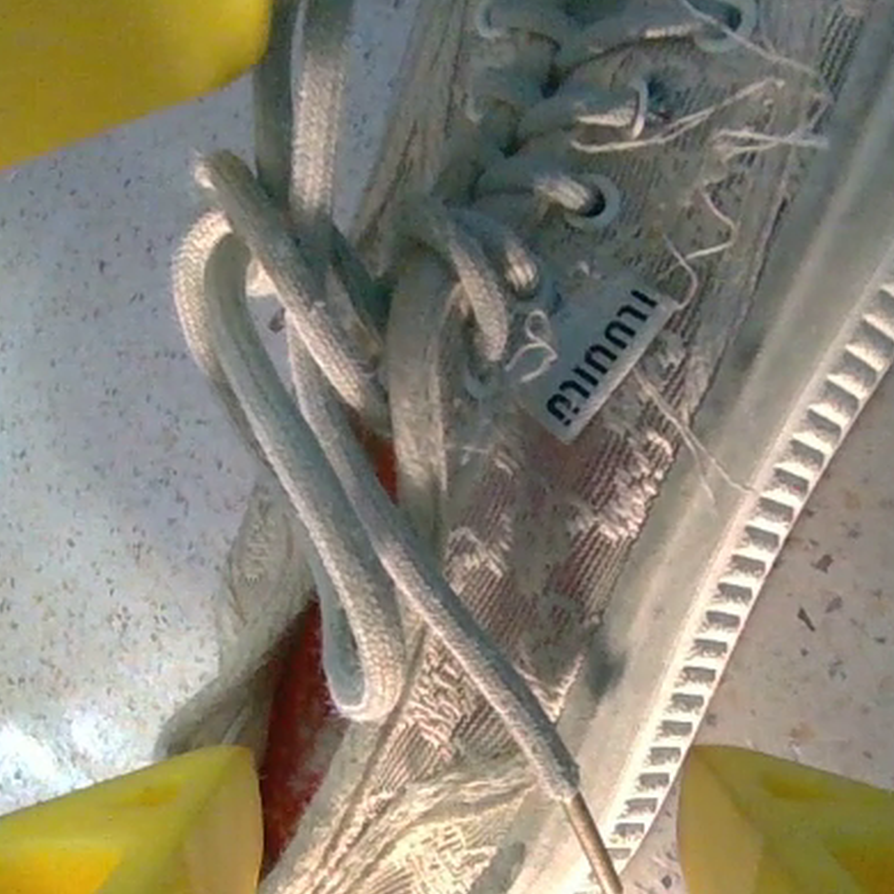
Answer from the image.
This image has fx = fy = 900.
[request] To increase the distance from the aglet near <587, 835>, which vertical direction in the image should the gripper take? Answer in JSON.
[reply] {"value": "up"}
[request] Is the end effector's horizontal position to the left of the shoe near <638, 473>? Answer in JSON.
[reply] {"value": true}
[request] Using the wrist camera's axes, express the position of the aglet near <587, 835> relative to the shoe near <638, 473> as left/right, up/down and forward/back distances. Answer in inches. Positive means right and down and forward. Answer in JSON.
[reply] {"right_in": -0.2, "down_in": 2.2, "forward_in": 0.6}
